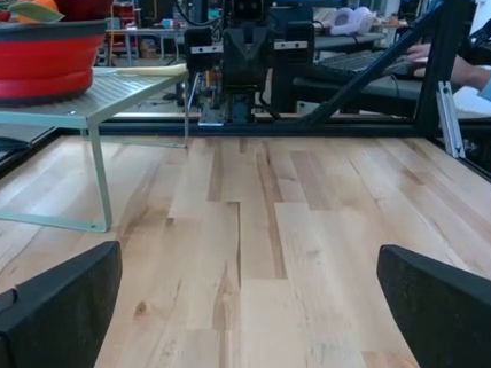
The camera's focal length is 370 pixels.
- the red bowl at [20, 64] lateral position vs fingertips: left: 22.3 cm
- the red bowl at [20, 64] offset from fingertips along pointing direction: 32.0 cm
